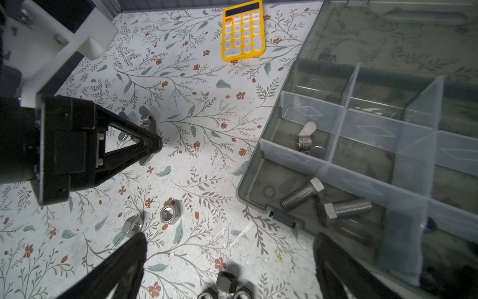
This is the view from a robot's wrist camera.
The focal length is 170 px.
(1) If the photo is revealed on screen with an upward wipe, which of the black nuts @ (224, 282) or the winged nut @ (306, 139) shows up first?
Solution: The black nuts.
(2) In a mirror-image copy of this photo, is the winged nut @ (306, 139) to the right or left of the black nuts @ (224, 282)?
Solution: Left.
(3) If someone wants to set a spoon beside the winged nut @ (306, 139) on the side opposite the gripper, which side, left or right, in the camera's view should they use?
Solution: Right.
